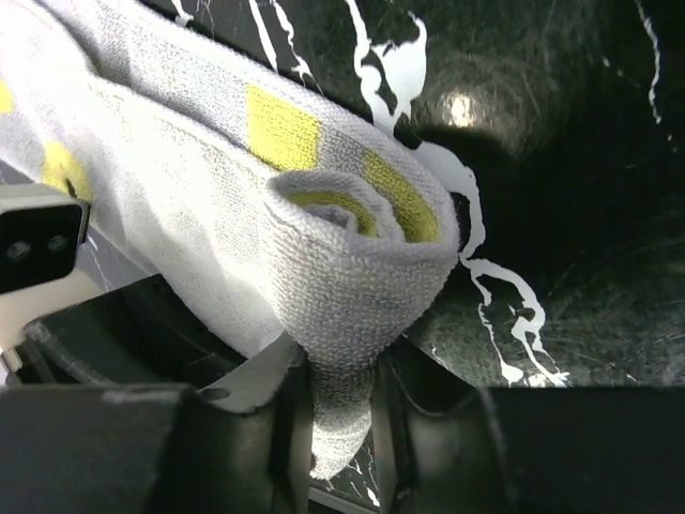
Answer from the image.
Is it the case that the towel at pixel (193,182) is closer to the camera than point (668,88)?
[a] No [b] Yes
[a]
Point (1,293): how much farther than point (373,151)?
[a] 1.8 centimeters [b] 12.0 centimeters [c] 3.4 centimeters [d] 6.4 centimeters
[d]
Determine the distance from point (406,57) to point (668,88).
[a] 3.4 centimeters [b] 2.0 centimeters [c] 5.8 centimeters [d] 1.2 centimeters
[c]
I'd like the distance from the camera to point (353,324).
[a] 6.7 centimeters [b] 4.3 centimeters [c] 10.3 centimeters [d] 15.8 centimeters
[c]
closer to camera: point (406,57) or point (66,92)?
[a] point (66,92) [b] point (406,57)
[b]
